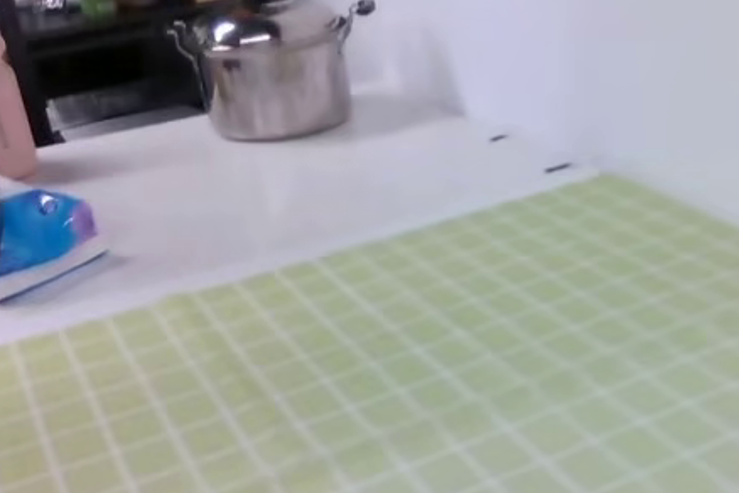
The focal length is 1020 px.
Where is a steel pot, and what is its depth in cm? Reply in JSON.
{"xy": [267, 59], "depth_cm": 136.1}
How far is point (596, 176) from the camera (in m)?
1.131
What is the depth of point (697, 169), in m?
1.018
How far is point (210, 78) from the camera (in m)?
1.422
